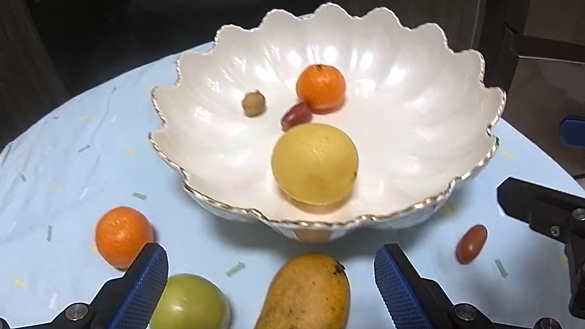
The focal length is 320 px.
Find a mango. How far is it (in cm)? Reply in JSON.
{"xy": [301, 313], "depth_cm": 15.4}
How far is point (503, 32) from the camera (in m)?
0.460
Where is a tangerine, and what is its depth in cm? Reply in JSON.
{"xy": [320, 86], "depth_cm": 28.3}
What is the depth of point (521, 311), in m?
0.149
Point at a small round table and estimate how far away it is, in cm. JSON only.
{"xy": [28, 172], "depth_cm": 30.6}
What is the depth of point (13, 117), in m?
0.508
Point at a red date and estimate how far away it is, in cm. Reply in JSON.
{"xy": [295, 115], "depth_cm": 28.1}
